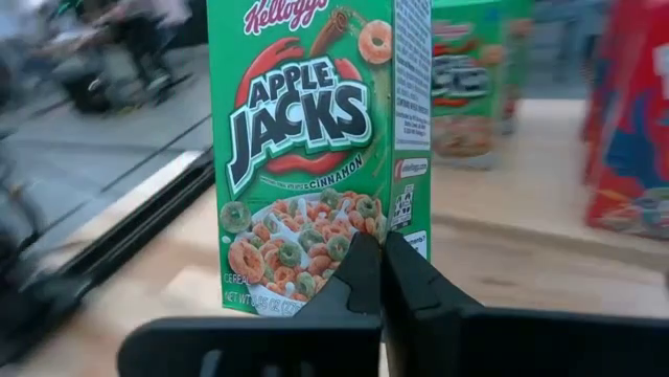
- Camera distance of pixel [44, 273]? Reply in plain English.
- 46.2 centimeters, roughly.
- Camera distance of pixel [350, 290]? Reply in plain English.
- 6.7 centimeters, roughly.
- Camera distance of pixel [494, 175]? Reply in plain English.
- 48.2 centimeters, roughly.
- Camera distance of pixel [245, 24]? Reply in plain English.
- 11.5 centimeters, roughly.
